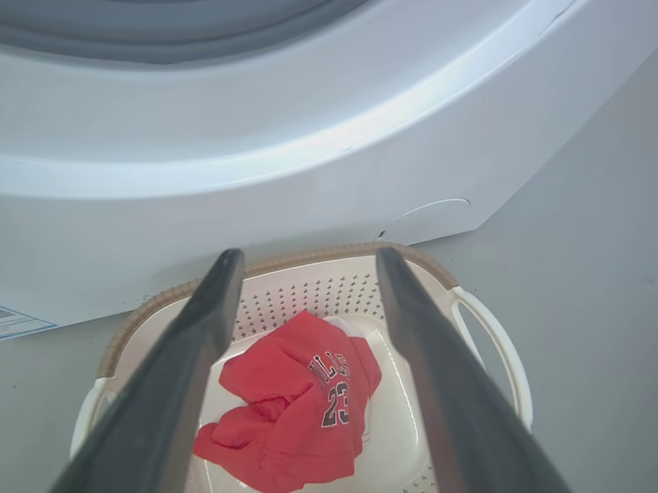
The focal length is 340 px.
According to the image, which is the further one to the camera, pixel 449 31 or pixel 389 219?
pixel 389 219

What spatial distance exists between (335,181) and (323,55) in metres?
0.096

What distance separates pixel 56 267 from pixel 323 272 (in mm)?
223

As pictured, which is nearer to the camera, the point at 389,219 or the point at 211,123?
the point at 211,123

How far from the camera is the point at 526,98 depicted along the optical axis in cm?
23.4

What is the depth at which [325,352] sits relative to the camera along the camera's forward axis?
31.6 cm

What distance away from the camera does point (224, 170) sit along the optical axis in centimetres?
23.2

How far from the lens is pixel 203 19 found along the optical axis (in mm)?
153

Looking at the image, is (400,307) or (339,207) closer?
(400,307)

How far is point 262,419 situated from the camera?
0.309 m

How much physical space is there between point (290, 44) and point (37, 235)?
21.0cm

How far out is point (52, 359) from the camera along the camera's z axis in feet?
1.254

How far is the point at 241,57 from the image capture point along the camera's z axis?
0.173 metres

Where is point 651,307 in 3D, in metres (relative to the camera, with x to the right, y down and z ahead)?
(0.452, 0.085, 0.472)

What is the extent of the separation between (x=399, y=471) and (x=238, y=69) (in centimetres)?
39.5

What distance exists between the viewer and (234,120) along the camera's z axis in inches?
8.16

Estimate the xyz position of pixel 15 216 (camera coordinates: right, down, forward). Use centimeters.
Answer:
(-19.5, -1.9, 19.7)

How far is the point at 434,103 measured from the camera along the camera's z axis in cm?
22.2

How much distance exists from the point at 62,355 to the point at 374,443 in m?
0.374

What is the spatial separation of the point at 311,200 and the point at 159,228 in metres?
0.120

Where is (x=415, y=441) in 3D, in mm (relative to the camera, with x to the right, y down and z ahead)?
(92, 211, 370)

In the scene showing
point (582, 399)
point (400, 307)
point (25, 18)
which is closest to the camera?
point (400, 307)

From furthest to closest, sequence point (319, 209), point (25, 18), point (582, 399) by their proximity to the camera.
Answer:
point (582, 399) → point (319, 209) → point (25, 18)
